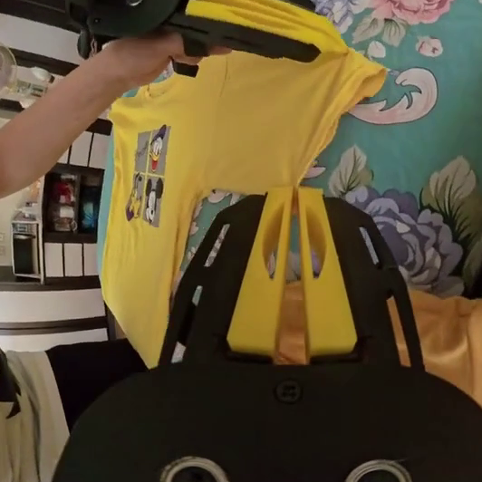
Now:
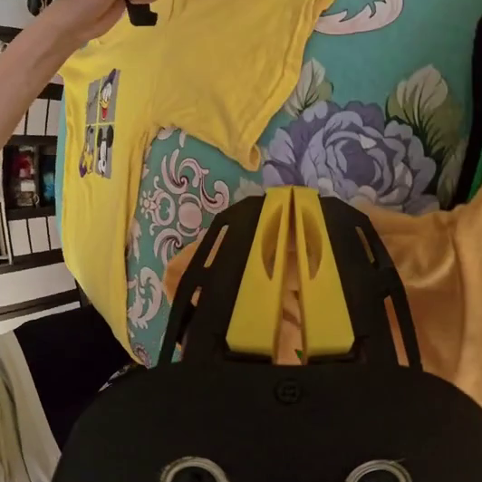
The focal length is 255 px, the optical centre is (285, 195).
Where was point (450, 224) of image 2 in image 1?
[466, 315]
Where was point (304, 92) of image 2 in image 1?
[347, 177]
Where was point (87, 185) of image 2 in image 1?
[133, 229]
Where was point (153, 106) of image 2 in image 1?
[204, 170]
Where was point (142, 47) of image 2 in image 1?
[192, 109]
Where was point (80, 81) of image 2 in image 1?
[129, 129]
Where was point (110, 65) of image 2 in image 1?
[161, 121]
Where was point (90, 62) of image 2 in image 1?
[140, 113]
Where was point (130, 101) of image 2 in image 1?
[180, 158]
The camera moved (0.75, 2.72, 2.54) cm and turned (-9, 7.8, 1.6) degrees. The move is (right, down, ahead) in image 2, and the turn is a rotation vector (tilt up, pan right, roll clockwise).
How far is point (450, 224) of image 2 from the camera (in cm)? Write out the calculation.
Match in image 1: (466, 315)
Lens distortion: too large to triangulate
Depth ≈ 8.9 cm
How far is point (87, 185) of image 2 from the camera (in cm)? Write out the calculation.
Match in image 1: (133, 229)
Lens distortion: too large to triangulate
Depth ≈ 41.9 cm
